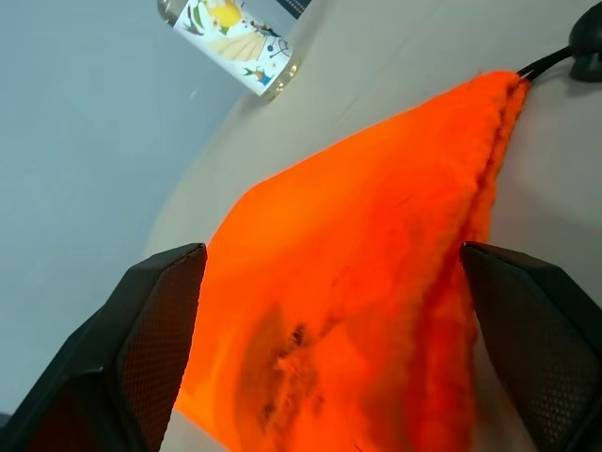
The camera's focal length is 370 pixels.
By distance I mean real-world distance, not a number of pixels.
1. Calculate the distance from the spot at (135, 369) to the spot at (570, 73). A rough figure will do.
14 centimetres
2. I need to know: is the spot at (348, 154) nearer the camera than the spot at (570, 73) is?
no
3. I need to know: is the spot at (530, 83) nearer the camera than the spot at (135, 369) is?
no
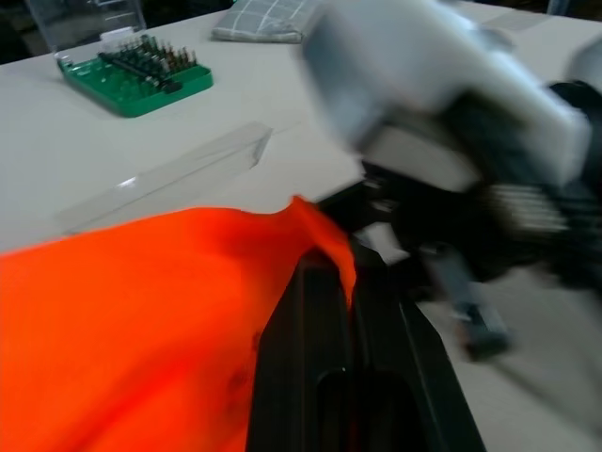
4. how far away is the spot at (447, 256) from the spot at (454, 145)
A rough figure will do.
3 centimetres
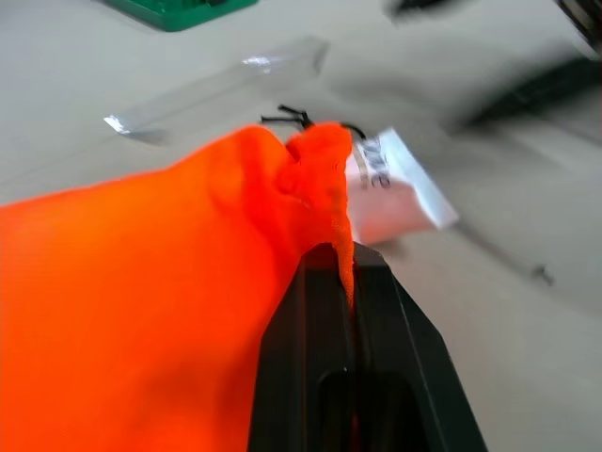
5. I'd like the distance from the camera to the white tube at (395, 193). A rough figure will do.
13 centimetres
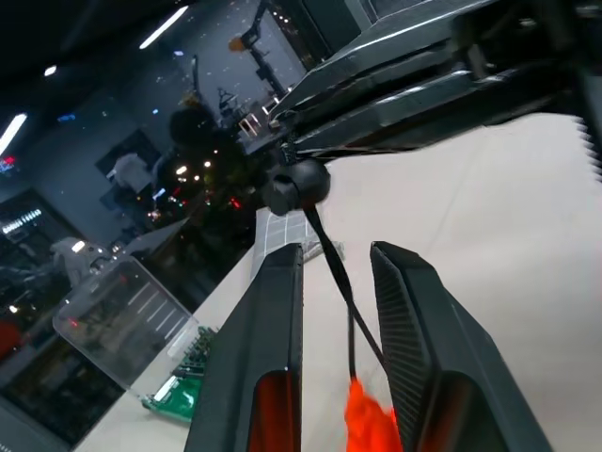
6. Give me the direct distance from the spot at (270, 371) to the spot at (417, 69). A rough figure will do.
7 centimetres
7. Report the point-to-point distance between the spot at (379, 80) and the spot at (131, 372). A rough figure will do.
43 centimetres
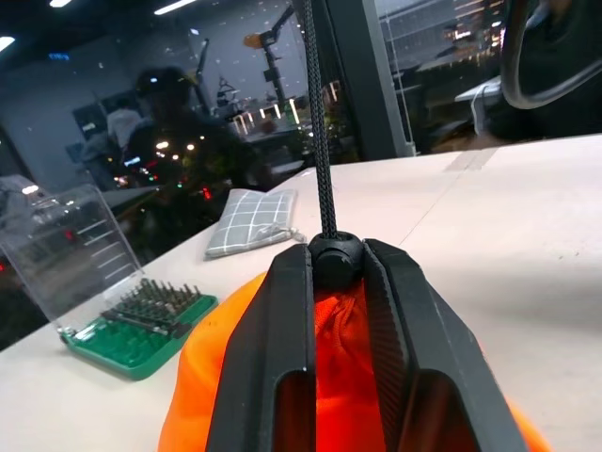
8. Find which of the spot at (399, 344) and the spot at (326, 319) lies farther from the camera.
the spot at (326, 319)
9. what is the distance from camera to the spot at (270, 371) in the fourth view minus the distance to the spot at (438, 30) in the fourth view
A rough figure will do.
-3 centimetres
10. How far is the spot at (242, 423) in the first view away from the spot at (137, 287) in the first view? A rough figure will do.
8 centimetres
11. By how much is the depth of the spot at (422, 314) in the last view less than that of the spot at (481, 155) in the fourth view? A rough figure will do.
39 centimetres
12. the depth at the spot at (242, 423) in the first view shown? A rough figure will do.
13 centimetres
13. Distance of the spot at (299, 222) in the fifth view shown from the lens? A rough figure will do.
56 centimetres
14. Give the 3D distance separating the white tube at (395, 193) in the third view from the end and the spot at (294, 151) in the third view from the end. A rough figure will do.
4 centimetres
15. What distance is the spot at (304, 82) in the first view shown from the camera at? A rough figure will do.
36 centimetres
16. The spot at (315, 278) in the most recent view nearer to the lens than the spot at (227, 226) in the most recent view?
yes
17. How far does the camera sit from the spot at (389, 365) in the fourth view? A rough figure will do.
8 centimetres
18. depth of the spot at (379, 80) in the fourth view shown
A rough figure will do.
9 centimetres
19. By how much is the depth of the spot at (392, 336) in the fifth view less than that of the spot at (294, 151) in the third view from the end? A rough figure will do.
7 centimetres
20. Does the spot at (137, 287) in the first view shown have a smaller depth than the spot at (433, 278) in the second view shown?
yes
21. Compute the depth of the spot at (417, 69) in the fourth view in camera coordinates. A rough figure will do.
9 centimetres
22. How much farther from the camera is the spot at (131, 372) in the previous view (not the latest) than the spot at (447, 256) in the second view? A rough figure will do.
31 centimetres
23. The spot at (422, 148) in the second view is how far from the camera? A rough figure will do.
8 centimetres
